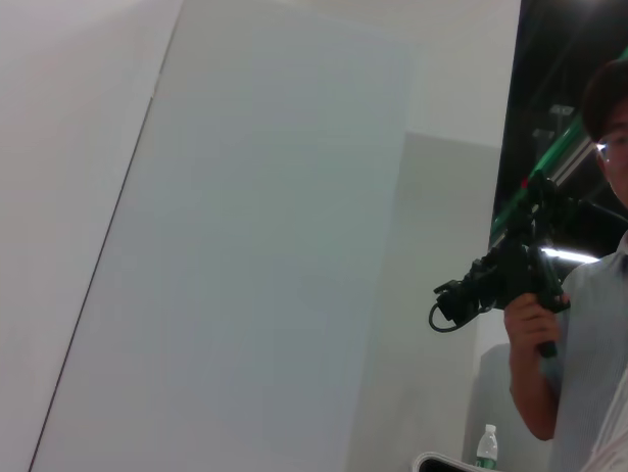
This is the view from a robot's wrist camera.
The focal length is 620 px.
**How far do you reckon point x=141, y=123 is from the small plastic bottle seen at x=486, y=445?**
Best guess: 4.8ft.

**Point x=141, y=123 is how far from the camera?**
It's roughly 3.1ft from the lens.

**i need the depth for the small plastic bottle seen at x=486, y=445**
The depth is 6.1ft.

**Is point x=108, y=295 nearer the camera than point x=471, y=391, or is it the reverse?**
Point x=108, y=295 is closer.

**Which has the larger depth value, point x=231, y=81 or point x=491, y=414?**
The more distant is point x=491, y=414.

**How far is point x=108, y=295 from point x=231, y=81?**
Straight line: 1.3ft.

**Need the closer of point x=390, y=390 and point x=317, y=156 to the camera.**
Point x=317, y=156, by the look of it.

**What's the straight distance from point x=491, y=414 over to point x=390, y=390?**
Estimated: 1.3ft.

